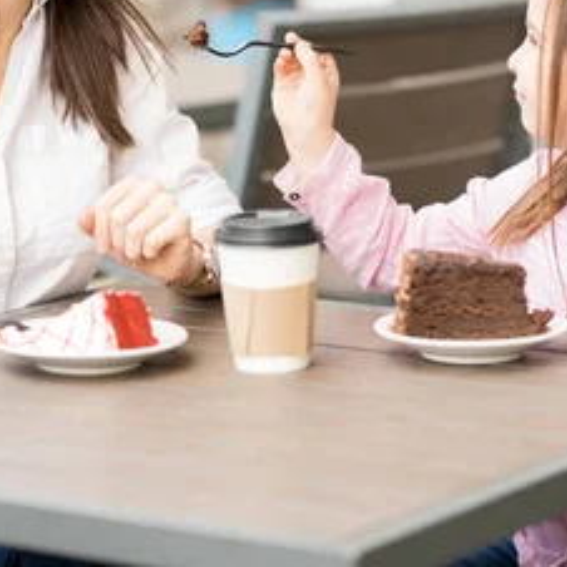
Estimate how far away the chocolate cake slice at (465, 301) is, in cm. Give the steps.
Endpoints: (395, 307), (553, 313)
Real size: about 12.8 cm
Apparent size = sqrt((553 - 395)^2 + (313 - 307)^2) = 158 px
Focal length: about 3480 px
Depth = focal length * real size / apparent size = 3480 * 12.8 / 158 = 281.9 cm
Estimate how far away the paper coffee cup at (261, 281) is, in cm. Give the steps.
Endpoints: (269, 208), (269, 374)
Real size: about 13.0 cm
Apparent size = 374 - 208 = 166 px
Depth = focal length * real size / apparent size = 3480 * 13.0 / 166 = 272.5 cm
